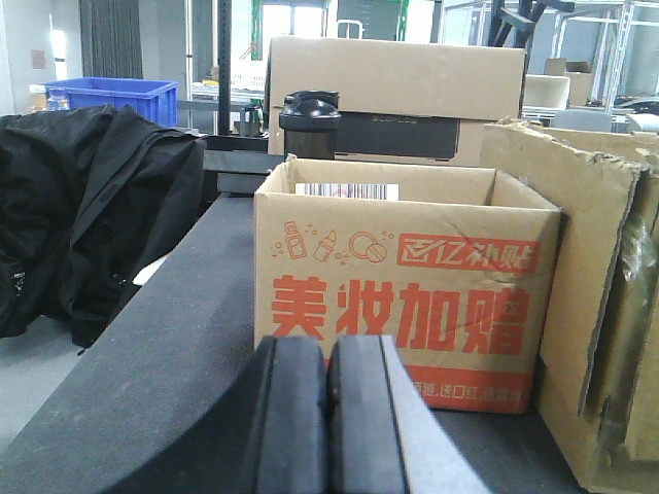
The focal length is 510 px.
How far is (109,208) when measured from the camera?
1.051 meters

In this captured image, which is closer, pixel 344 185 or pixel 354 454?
pixel 354 454

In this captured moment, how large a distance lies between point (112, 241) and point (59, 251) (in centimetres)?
13.4

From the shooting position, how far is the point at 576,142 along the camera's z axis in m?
0.494

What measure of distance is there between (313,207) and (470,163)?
65.9 cm

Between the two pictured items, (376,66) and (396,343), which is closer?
(396,343)

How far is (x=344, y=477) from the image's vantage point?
66 mm

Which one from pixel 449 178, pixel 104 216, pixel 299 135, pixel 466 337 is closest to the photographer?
pixel 466 337

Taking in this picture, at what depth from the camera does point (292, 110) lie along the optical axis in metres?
0.725

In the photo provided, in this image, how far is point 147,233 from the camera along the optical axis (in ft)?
3.550

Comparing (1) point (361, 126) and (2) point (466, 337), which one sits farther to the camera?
(1) point (361, 126)

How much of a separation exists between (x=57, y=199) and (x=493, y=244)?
1020 millimetres

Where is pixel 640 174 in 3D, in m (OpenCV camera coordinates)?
(0.161, -0.025, 0.256)

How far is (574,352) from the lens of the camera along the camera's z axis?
308 millimetres

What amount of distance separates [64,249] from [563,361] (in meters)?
1.051

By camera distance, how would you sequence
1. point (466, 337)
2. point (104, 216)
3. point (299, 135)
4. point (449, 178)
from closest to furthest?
point (466, 337), point (449, 178), point (299, 135), point (104, 216)

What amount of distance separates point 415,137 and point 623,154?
45.2 cm

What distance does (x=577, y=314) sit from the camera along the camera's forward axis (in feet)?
0.996

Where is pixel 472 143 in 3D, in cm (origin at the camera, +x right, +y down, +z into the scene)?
(27.7, -14.6, 91.5)

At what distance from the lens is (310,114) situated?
721mm

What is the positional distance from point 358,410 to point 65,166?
1.141m

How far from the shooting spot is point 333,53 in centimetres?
85.2

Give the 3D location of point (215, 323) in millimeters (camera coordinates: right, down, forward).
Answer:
(-96, 94, 485)
